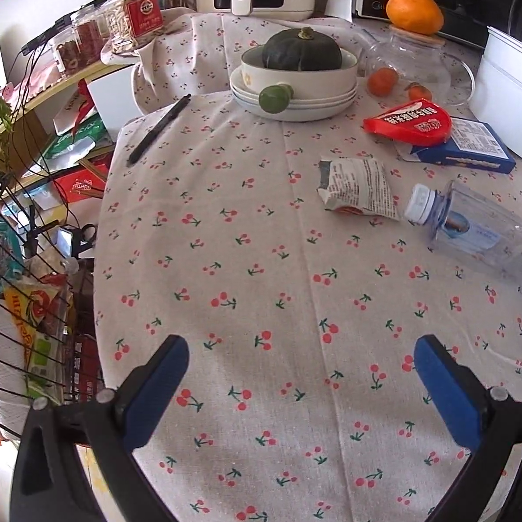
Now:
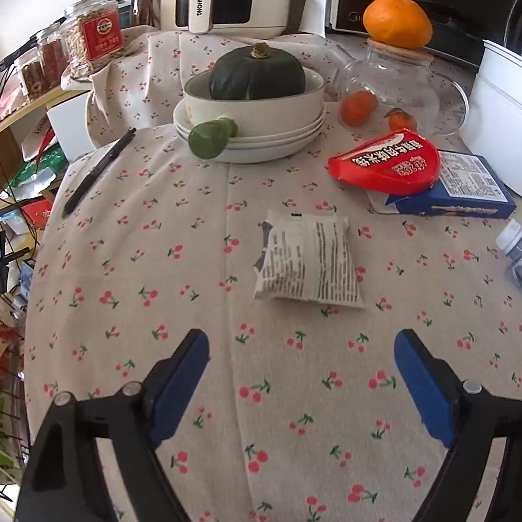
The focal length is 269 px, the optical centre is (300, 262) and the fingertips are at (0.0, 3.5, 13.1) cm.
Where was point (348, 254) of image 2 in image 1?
[387, 183]
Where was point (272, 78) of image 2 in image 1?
[318, 55]
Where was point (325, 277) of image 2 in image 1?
[372, 196]
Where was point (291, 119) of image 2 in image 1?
[334, 87]
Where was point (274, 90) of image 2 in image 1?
[319, 64]
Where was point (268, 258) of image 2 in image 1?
[331, 180]
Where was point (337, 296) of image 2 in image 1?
[381, 210]
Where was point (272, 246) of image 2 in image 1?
[333, 173]
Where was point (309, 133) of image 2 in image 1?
[347, 100]
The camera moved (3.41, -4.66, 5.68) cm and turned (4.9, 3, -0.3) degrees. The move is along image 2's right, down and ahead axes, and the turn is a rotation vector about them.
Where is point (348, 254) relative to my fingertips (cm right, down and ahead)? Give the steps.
Same point in image 1: (387, 183)
Lens distortion: too large to triangulate
Depth ≈ 18.4 cm
Right of the camera = (x - centre x) · depth / focal length = (348 - 300) · 18.4 / 269 = 3.3 cm
Down from the camera = (y - centre y) · depth / focal length = (254 - 262) · 18.4 / 269 = -0.5 cm
Offset = (right, down, depth) - fingertips = (3.3, -0.5, 18.4) - (0.0, 3.5, 13.1) = (3.3, -4.0, 5.3) cm
Between the fingers? no
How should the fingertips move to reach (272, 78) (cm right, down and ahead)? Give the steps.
Same point in image 1: (318, 55)
Lens distortion: too large to triangulate
Depth ≈ 20.5 cm
Right of the camera ≈ -2.6 cm
Down from the camera ≈ -17.0 cm
Offset = (right, down, depth) - fingertips = (-2.6, -17.0, 20.5) - (0.0, 3.5, 13.1) = (-2.6, -20.5, 7.4) cm
Between the fingers? no
